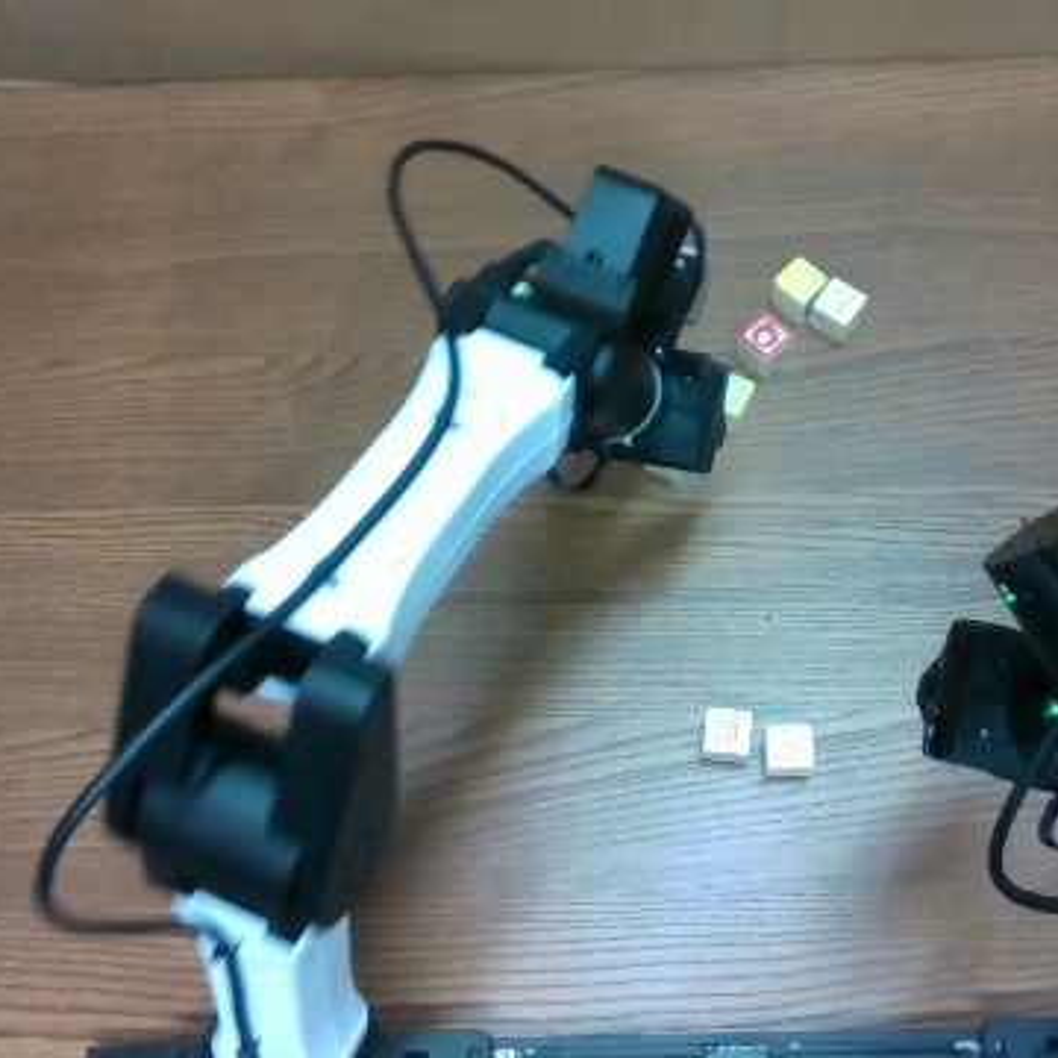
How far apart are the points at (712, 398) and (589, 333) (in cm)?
20.3
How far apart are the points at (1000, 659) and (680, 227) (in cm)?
27.0
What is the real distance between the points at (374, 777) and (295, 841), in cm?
3.5
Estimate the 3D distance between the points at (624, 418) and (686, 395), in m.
0.059
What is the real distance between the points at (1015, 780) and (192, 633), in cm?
35.7
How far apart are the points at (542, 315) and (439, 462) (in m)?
0.101
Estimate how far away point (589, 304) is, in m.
0.606
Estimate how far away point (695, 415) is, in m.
0.765
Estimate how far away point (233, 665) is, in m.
0.510
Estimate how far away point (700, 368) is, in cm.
76.7
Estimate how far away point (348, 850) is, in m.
0.490
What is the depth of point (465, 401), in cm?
55.6
